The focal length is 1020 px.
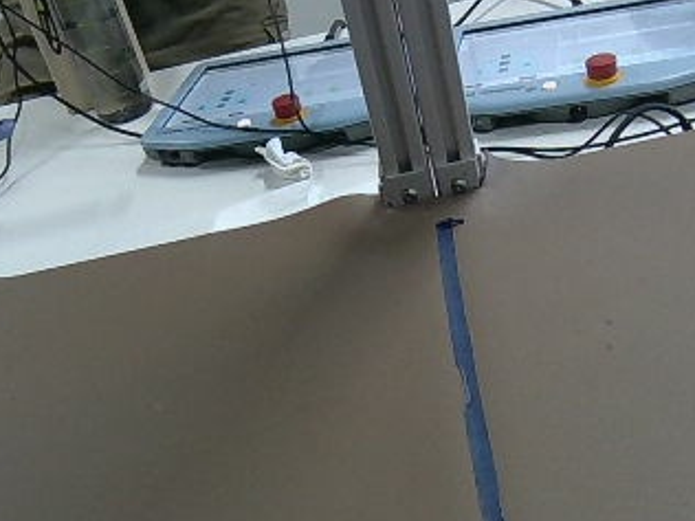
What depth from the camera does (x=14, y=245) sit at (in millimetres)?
1031

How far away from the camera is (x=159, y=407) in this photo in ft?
1.85

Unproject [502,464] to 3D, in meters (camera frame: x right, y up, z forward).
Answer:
(0.071, -0.094, 0.459)

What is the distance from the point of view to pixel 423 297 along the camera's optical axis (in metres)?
0.59

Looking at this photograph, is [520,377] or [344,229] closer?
[520,377]

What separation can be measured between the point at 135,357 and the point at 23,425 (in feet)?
0.24

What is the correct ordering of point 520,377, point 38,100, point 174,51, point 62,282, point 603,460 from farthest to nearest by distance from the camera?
point 174,51
point 38,100
point 62,282
point 520,377
point 603,460

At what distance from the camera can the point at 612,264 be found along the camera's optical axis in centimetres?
57.3

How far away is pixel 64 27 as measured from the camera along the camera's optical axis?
3.952 ft

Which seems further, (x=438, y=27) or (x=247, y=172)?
(x=247, y=172)

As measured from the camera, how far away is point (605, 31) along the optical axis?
105.6cm

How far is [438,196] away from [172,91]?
658 millimetres

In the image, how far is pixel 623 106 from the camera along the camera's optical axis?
3.100 ft

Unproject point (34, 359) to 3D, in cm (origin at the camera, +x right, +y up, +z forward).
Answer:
(-19.2, -6.2, 64.0)

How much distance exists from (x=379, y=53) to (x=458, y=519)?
30.3 centimetres

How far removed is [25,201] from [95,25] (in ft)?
0.76

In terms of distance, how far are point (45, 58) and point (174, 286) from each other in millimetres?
663

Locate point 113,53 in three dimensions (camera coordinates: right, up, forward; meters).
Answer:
(-0.269, 0.237, 1.231)

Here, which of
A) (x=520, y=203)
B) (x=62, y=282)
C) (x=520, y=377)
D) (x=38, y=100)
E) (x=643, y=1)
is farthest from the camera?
(x=38, y=100)

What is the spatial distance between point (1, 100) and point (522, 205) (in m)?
1.03

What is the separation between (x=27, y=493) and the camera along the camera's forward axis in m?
0.53

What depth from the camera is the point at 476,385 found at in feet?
1.68

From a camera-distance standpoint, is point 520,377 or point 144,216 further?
point 144,216
